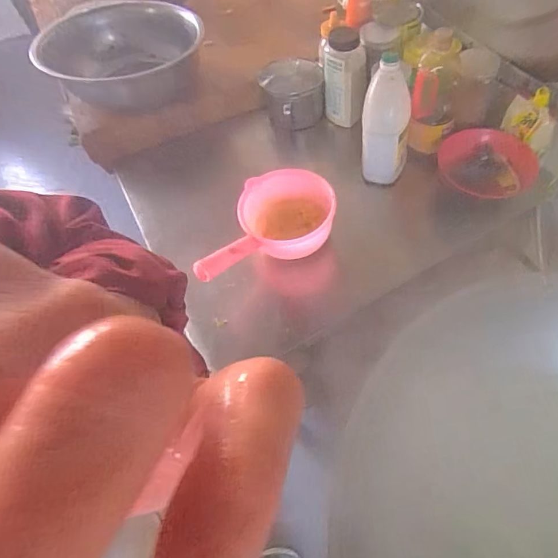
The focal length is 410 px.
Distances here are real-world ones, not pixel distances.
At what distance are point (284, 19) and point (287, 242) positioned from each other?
2.752 ft

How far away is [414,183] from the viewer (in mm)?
807

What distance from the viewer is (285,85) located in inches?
37.03

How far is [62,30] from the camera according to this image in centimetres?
102.2

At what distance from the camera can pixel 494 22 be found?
70.5 centimetres

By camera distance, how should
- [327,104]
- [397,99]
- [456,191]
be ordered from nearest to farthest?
[397,99], [456,191], [327,104]

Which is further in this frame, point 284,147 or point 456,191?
point 284,147

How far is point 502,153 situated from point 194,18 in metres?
0.770

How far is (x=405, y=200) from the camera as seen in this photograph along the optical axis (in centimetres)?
81.3

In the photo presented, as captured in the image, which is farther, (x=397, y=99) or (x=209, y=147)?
(x=209, y=147)

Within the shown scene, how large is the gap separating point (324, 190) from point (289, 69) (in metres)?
0.358

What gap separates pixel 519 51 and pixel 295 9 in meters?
0.711

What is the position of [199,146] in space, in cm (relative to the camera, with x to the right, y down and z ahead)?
(-18.6, -34.7, 110.3)

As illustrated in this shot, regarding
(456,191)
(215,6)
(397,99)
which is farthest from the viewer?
(215,6)

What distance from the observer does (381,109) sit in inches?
28.55

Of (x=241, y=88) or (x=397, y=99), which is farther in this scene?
(x=241, y=88)

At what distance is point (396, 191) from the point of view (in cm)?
82.0

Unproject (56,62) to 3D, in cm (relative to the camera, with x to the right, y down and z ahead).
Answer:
(-49.4, -50.9, 104.5)

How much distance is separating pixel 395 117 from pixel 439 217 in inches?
8.51

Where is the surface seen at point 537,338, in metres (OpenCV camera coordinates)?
(0.535, 0.123, 0.767)

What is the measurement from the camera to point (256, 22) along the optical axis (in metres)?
1.209

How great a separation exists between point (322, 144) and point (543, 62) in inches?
19.50

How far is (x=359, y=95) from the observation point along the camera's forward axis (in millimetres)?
852
